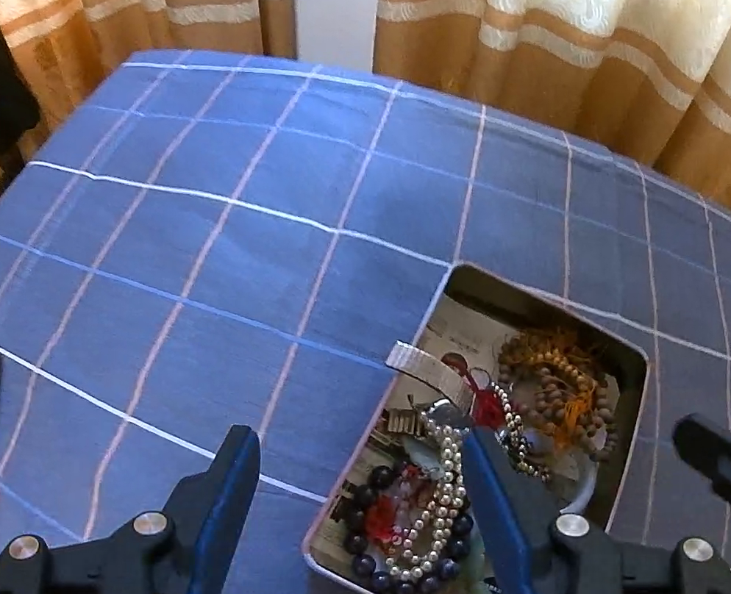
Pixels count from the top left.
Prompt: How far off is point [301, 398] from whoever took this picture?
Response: Depth: 27.7 cm.

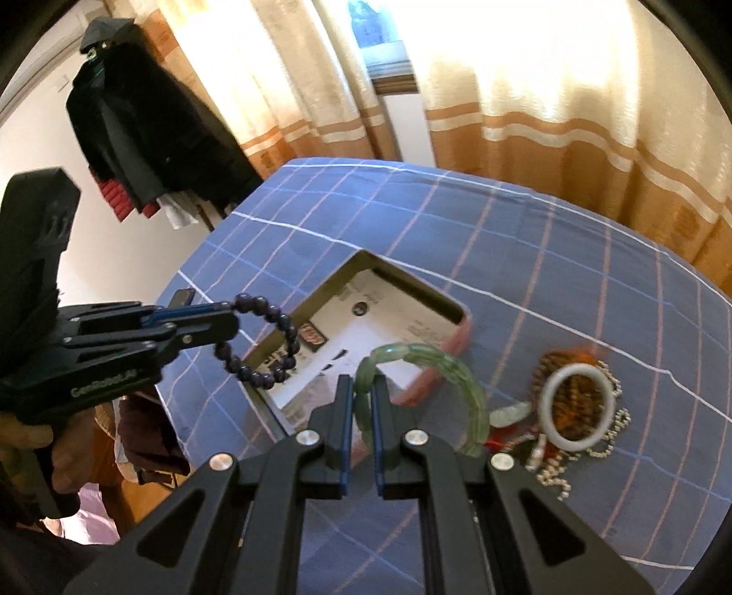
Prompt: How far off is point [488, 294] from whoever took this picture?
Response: Depth: 27.9 cm.

